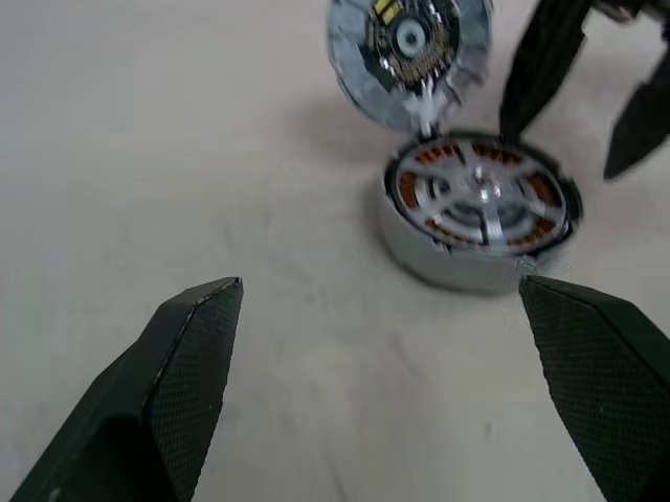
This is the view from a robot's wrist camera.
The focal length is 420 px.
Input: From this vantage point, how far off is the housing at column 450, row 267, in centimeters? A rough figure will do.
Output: Around 17cm.
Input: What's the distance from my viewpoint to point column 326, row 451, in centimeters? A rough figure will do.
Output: Around 13cm.
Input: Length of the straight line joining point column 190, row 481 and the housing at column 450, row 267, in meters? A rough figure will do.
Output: Around 0.12m.
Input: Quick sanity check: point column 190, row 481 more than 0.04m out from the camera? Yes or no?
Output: Yes.
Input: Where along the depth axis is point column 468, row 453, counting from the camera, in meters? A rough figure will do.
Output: Around 0.13m.
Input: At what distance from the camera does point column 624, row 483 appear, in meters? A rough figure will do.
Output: Around 0.07m.
